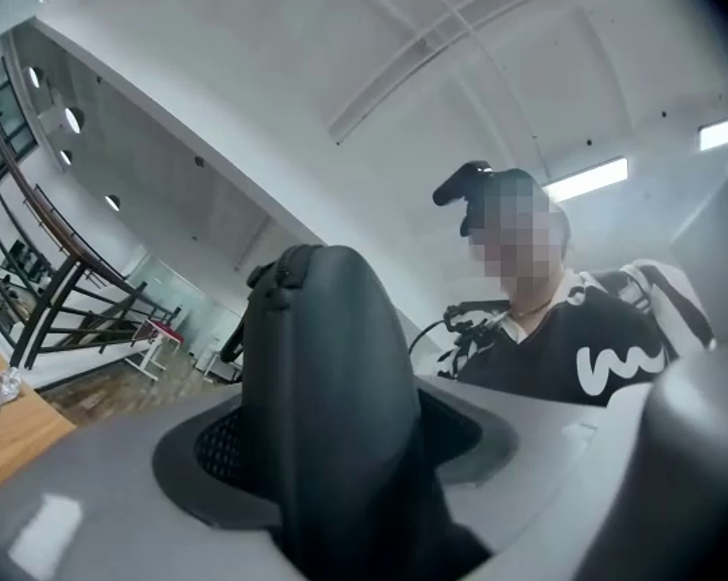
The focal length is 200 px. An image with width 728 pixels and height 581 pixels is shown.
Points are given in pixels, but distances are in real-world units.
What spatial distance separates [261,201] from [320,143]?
1.102m

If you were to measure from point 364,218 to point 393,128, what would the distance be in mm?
1119

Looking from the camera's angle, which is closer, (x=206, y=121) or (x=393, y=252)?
(x=206, y=121)

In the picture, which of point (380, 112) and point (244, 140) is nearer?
point (244, 140)

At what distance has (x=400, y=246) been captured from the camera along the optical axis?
100.00 inches

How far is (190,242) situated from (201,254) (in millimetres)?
499

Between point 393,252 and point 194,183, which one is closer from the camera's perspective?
point 393,252

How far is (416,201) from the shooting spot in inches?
102.32

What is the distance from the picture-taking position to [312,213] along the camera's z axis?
166.7cm

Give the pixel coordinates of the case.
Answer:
(333, 413)

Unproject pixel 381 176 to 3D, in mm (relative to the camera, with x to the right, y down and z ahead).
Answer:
(253, -1495, 2453)

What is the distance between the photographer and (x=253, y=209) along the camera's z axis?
349.6 centimetres

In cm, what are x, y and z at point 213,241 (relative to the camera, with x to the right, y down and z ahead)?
(-436.0, -141.5, 486.3)

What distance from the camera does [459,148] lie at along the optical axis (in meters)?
1.912

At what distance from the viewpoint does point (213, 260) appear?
202.31 inches

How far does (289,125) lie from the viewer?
1.671m

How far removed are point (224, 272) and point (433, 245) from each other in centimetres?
585.1

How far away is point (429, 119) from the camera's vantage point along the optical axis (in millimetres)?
1736
